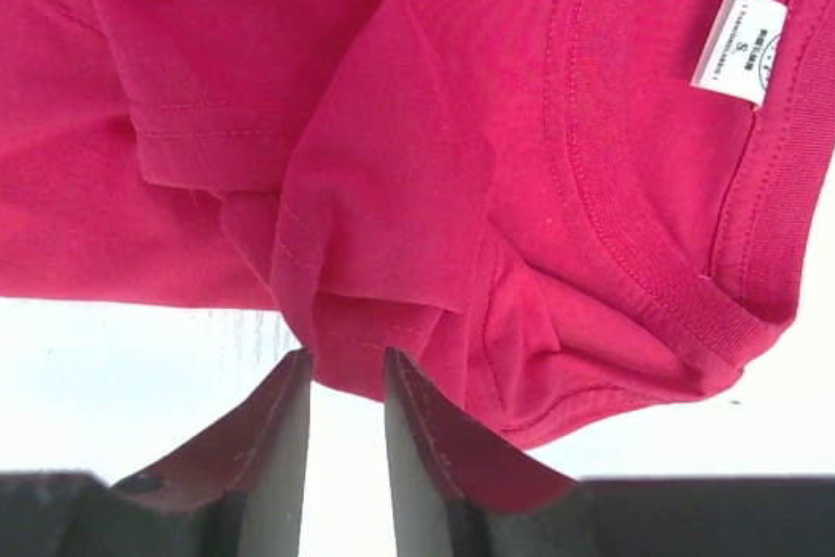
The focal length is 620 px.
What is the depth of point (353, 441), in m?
0.232
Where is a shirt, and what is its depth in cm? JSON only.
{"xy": [365, 220], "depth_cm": 15.6}
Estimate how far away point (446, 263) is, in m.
0.161
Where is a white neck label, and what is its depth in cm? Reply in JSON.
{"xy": [738, 50], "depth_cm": 17.0}
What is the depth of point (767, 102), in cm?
18.6
